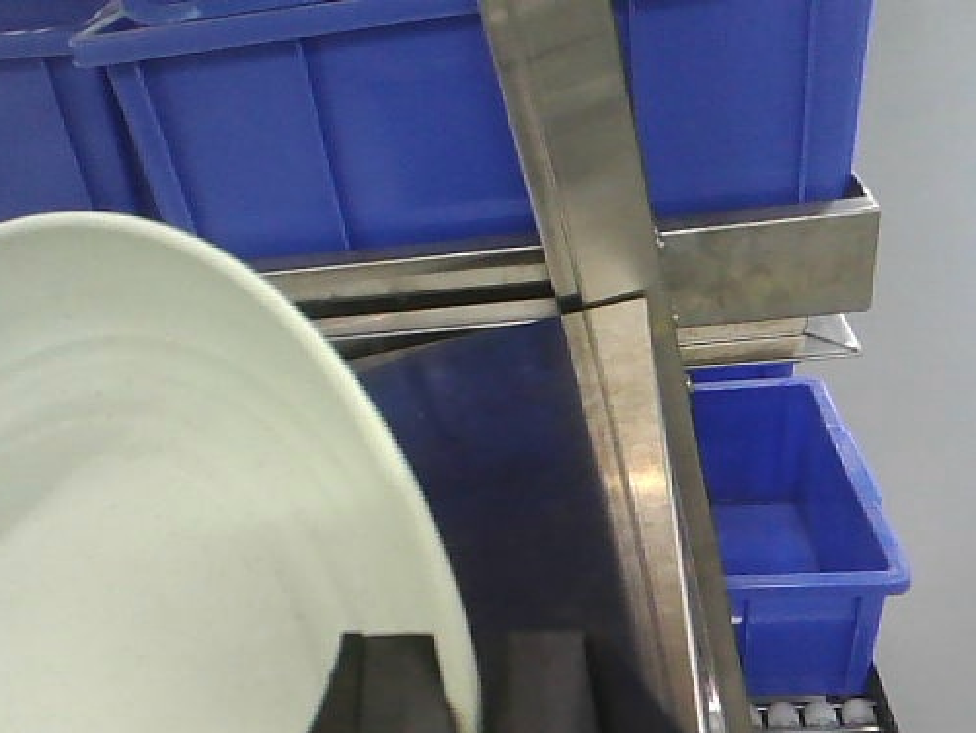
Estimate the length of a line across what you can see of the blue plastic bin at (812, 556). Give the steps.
True size: about 37.4 cm
Edge pixels: (778, 380), (840, 695)
Size in pixels = sqrt((840 - 778)^2 + (695 - 380)^2) = 321 px
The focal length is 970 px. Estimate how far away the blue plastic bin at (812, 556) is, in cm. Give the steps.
Distance = focal length * true size / size in pixels = 970 * 37.4 / 321 = 113.0 cm
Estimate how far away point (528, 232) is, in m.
0.598
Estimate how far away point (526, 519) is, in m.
0.410
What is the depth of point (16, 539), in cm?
19.1
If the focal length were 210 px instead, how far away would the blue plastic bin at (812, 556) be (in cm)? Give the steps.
Distance = focal length * true size / size in pixels = 210 * 37.4 / 321 = 24.5 cm
